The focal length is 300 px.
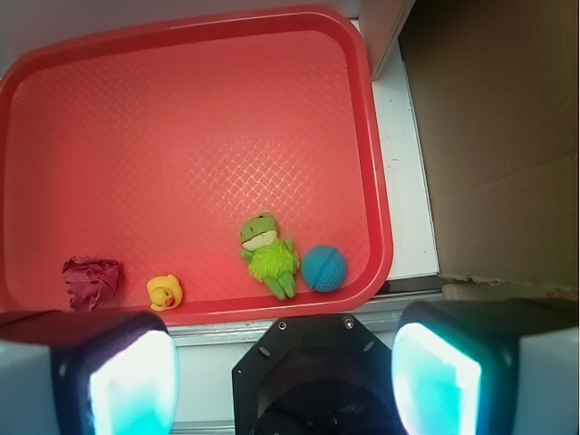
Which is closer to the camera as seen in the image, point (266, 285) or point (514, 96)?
point (514, 96)

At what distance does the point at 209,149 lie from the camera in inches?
11.73

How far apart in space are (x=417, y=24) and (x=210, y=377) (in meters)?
0.381

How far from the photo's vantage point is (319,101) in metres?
0.298

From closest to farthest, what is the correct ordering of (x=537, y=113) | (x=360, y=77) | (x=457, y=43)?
(x=537, y=113) < (x=457, y=43) < (x=360, y=77)

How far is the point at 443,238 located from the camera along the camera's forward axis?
26.7 cm

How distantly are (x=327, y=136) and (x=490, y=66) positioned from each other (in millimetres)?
145

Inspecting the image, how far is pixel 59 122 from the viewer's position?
30.9 centimetres

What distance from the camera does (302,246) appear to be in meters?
0.284

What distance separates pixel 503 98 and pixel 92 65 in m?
0.384

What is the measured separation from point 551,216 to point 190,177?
0.918ft

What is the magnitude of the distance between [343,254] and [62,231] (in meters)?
0.285

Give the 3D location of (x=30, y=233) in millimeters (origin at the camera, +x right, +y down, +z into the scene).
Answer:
(-260, 12, 299)

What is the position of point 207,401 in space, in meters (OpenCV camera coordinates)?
(-0.066, 0.172, 0.278)

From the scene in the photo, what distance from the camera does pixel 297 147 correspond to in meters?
0.294

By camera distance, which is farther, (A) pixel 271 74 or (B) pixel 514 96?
(A) pixel 271 74

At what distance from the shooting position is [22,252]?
11.72 inches

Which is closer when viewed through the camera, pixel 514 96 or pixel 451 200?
pixel 514 96

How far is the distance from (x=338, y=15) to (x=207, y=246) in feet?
0.878

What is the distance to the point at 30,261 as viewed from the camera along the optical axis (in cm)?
29.6

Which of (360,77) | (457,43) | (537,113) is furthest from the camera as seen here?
(360,77)

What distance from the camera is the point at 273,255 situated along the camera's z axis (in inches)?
10.08

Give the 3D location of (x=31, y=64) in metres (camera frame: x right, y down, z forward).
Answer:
(-0.283, -0.182, 0.313)
